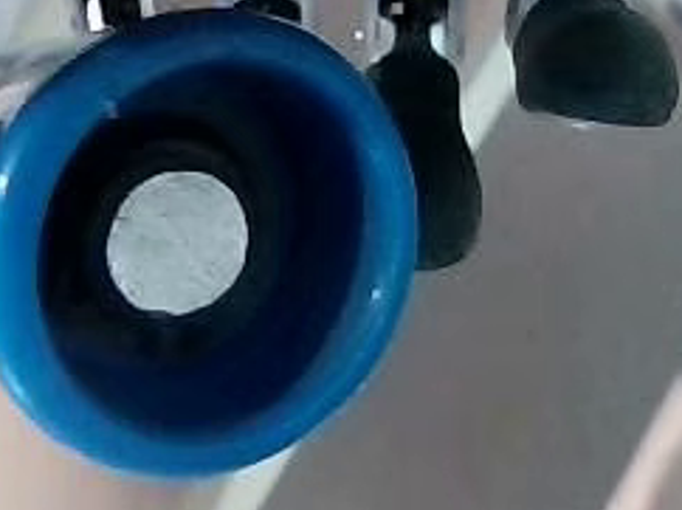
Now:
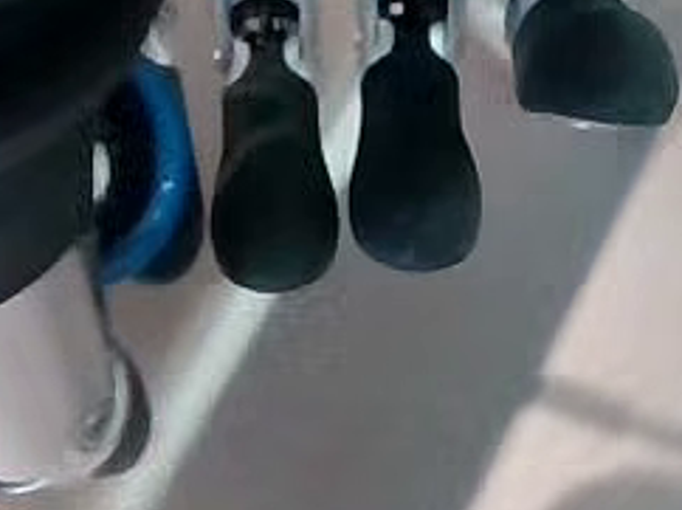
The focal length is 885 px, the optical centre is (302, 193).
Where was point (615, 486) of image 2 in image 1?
out of view
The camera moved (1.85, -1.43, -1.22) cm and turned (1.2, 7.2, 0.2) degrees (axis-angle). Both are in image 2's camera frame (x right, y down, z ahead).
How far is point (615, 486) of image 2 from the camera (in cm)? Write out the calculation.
Match in image 1: out of view, so can't triangulate
Estimated depth: about 53.9 cm
